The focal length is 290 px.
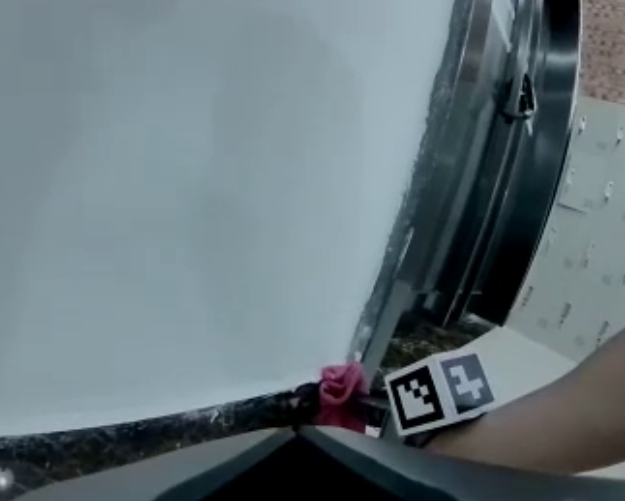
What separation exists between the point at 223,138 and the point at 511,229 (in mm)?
2041

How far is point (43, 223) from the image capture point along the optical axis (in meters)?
0.140

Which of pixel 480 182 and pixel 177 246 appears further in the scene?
pixel 480 182

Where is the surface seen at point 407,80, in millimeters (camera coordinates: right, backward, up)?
(120, -335, 215)

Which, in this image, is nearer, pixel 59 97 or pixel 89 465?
pixel 59 97

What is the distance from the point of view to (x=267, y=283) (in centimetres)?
28.3

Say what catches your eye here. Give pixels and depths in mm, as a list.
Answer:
- cloth [343, 393]: 368 mm
- baseboard [70, 442]: 166 mm

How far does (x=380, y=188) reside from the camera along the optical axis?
14.22 inches

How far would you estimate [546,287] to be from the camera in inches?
66.77

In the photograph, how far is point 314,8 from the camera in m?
0.220

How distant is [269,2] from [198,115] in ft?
0.366

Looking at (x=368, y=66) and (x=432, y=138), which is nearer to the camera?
(x=368, y=66)

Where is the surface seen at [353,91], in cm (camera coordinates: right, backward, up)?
(4.3, -28.3, 16.4)

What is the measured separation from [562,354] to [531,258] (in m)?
0.716

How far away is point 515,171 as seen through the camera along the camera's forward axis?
1.194 metres

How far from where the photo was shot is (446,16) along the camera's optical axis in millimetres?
349

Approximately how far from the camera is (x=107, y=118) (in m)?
0.150

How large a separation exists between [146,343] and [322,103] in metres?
0.264
